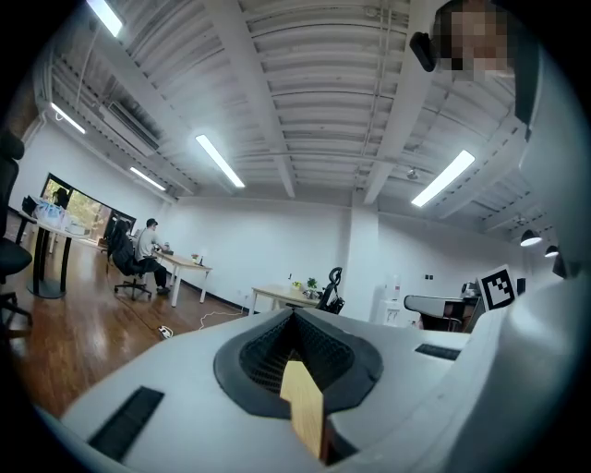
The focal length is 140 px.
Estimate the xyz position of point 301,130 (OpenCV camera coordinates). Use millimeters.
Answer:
(117, -1414, 1618)

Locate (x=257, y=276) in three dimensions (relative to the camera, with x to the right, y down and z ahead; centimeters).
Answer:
(-68.8, 80.2, 257.4)

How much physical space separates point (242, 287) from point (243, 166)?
241.8 centimetres

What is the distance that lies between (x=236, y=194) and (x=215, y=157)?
153.4 centimetres

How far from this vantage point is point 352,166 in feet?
6.63

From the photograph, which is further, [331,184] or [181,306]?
[331,184]

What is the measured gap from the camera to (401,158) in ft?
5.12

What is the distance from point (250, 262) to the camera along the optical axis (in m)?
2.66

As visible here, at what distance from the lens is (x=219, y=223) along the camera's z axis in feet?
9.96

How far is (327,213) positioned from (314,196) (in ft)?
1.46

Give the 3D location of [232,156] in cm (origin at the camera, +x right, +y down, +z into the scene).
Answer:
(-108.1, -140.6, 217.5)

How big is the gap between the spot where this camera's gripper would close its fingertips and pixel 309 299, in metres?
1.70

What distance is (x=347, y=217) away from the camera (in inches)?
100.82

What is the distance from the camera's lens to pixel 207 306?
82.96 inches

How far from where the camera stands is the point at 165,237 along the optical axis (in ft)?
10.82

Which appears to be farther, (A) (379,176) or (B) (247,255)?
(B) (247,255)

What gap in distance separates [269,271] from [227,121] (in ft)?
8.45

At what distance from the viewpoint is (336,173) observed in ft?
7.38

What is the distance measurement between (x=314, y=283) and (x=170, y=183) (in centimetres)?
513.9

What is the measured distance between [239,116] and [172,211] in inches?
148.87

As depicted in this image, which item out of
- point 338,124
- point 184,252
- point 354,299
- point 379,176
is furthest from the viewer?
point 184,252

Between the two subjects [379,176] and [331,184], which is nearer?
[379,176]

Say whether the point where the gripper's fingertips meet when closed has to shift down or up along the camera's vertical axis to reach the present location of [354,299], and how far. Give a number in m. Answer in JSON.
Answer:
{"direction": "down", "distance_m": 0.994}

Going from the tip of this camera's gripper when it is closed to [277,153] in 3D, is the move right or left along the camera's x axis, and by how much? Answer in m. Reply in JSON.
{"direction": "left", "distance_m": 0.209}

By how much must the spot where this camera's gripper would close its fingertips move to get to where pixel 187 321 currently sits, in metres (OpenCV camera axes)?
(-1.397, 1.086, 1.296)

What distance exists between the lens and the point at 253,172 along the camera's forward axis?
267.7 centimetres

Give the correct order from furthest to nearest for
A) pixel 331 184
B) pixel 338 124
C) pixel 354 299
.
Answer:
1. pixel 331 184
2. pixel 354 299
3. pixel 338 124
